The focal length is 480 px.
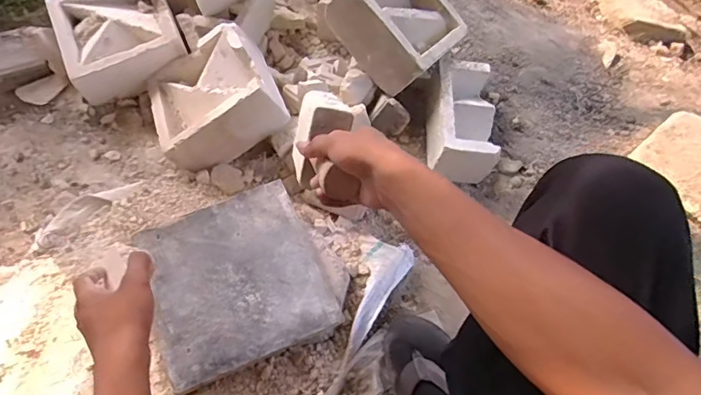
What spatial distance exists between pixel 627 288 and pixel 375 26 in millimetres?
612

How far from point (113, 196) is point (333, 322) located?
0.418m

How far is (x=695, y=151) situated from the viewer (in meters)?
0.882

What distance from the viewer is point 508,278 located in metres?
0.343

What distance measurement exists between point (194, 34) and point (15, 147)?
380 millimetres

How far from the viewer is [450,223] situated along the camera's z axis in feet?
1.244

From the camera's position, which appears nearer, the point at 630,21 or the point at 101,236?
the point at 101,236

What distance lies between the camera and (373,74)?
2.908 feet

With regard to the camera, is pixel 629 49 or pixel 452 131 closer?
pixel 452 131

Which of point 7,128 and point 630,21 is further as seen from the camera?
point 630,21

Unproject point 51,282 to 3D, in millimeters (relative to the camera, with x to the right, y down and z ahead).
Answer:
(-443, 125, 695)

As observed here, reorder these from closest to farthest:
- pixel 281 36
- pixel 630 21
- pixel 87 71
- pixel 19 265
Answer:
pixel 19 265
pixel 87 71
pixel 281 36
pixel 630 21

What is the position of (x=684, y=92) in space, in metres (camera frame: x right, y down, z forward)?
(0.700, -0.220, 1.043)

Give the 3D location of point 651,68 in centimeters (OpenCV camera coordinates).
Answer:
(66.7, -28.5, 110.2)

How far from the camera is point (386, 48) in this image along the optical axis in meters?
0.841

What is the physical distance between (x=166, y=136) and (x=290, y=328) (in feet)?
1.261

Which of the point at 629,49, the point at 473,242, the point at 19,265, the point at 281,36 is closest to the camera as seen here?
the point at 473,242

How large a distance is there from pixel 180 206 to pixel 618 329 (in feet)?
2.102

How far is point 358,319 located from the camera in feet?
2.359

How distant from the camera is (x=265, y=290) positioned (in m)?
0.677

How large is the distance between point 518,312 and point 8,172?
0.857m

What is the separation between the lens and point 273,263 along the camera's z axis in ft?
2.289

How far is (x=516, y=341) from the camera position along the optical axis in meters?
0.336
